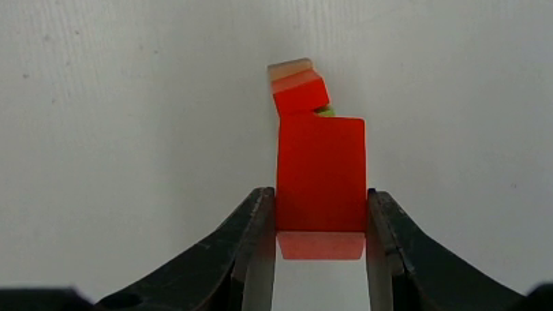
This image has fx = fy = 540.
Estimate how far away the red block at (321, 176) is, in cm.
15.3
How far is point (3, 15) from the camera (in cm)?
29.5
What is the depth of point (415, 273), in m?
0.09
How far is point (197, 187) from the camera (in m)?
0.33
